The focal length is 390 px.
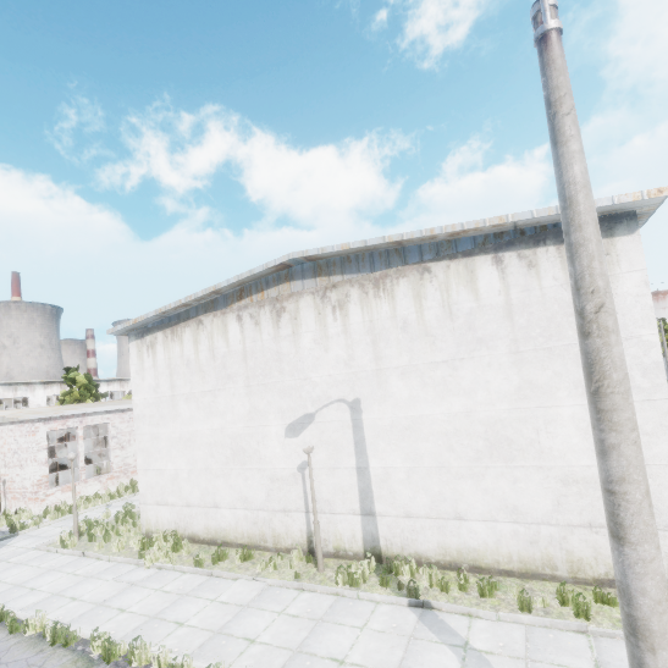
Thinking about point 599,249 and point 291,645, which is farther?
point 291,645

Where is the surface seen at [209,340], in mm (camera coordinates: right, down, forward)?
(-4378, 248, 13588)

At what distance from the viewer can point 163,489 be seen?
46.2 feet

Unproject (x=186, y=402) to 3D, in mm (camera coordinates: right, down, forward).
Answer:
(-5352, 2502, 13862)

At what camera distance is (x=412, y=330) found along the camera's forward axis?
416 inches

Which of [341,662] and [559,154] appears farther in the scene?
[341,662]

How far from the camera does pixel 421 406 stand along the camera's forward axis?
10286 mm

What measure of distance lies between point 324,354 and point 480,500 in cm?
563

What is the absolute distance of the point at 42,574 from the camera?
11.9 m

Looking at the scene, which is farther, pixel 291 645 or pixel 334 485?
pixel 334 485

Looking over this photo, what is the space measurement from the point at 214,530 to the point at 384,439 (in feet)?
23.2

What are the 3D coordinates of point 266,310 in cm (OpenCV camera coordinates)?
(-218, -72, 1263)

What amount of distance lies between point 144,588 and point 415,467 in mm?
8211

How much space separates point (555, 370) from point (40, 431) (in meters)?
24.2

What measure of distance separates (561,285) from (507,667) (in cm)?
762

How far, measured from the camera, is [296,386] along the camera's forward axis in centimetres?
1196

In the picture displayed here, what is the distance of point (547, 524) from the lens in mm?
8870

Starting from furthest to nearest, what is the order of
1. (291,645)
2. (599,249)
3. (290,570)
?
(290,570), (291,645), (599,249)

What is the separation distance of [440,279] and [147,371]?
1131 cm

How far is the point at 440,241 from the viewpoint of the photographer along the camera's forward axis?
10429 millimetres

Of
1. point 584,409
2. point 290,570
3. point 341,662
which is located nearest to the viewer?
point 341,662

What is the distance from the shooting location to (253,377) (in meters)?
12.7

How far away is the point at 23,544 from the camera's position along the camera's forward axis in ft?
49.6
